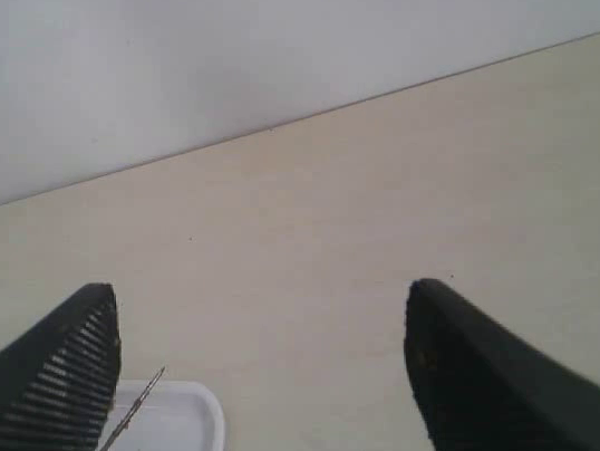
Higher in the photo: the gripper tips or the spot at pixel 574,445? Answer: The gripper tips
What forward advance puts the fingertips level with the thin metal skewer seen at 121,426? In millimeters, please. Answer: 182 millimeters
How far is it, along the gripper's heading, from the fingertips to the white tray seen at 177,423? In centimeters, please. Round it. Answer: 17 centimeters
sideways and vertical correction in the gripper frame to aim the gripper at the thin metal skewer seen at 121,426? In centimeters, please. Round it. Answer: Left: 9 centimeters, down: 21 centimeters
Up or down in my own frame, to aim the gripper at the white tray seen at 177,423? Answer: Down
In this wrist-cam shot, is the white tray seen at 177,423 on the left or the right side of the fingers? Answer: Left
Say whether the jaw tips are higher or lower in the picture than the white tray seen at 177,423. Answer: Higher
